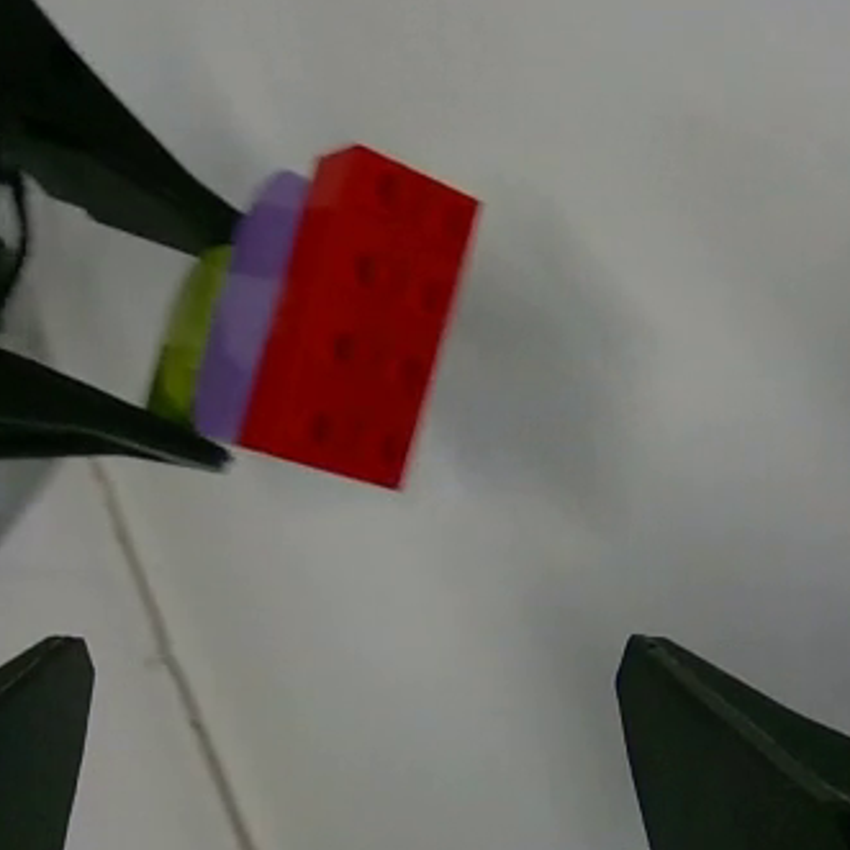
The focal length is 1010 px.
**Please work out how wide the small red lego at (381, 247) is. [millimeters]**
34 millimetres

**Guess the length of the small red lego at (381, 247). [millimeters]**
61 millimetres

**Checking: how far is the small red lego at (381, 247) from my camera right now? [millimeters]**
199 millimetres

